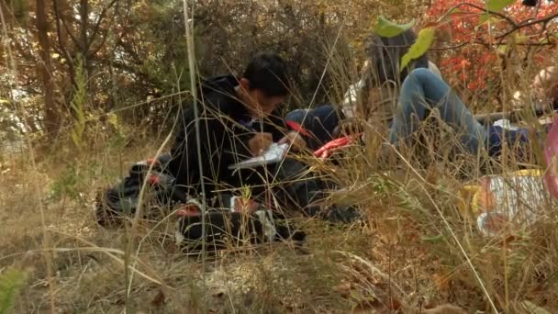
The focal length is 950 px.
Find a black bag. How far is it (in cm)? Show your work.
Pixel: (131, 191)
Edges: (95, 213), (173, 176)
Apparent size = √((173 - 95)² + (213 - 176)²) = 86 px
Actual size ≈ 39.6 cm
Depth = focal length × actual size / apparent size = 950 × 39.6 / 86 = 437.4 cm
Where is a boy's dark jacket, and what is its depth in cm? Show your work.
Pixel: (218, 139)
Edges: (195, 192), (237, 80)
Apparent size = √((237 - 195)² + (192 - 80)²) = 120 px
Actual size ≈ 58.8 cm
Depth = focal length × actual size / apparent size = 950 × 58.8 / 120 = 465.5 cm
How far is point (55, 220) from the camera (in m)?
4.17
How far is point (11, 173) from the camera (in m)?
4.87
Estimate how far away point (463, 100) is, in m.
3.89
